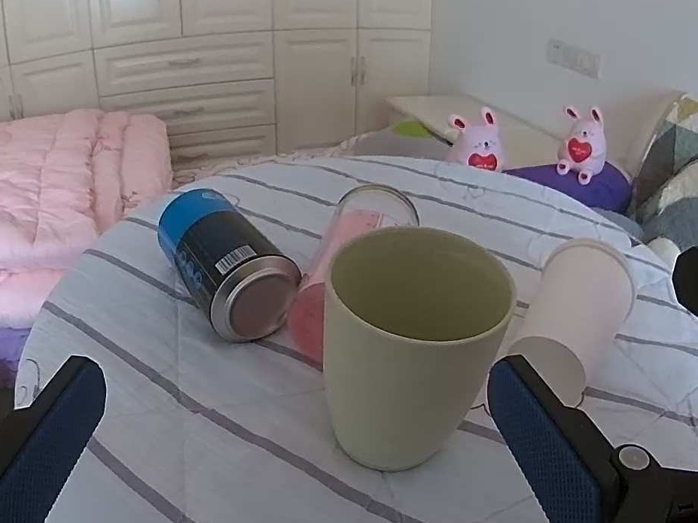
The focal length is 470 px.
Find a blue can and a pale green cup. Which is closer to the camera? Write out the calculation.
Blue can: pixel (242, 282), depth ≈ 26.6 cm
Pale green cup: pixel (418, 306), depth ≈ 21.4 cm
Compare the depths: 21.4 < 26.6
Closer: pale green cup
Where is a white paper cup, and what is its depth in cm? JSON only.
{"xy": [577, 313], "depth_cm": 22.2}
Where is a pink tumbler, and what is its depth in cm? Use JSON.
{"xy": [368, 208], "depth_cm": 31.5}
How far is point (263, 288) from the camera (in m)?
0.27
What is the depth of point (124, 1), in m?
1.70
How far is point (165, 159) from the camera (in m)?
1.30
